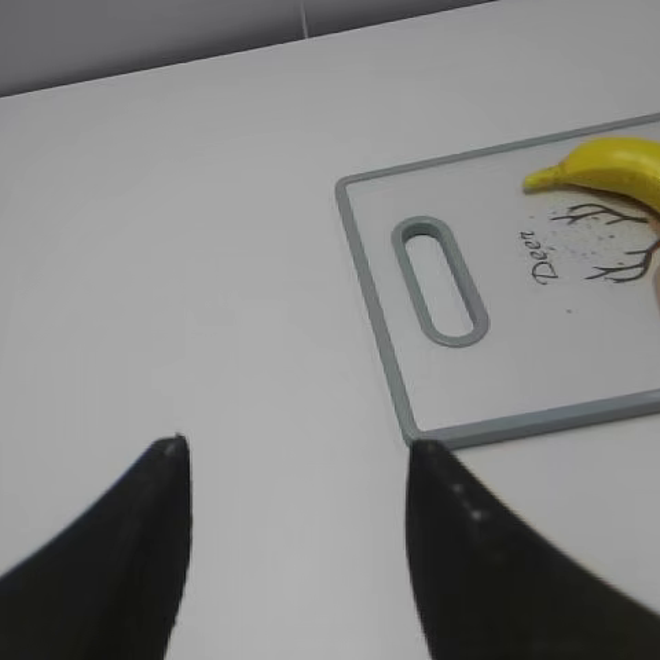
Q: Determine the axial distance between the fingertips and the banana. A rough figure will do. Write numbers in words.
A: thirty-two centimetres
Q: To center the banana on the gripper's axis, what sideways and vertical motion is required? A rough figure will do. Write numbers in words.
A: twenty-two centimetres to the right, one centimetre up
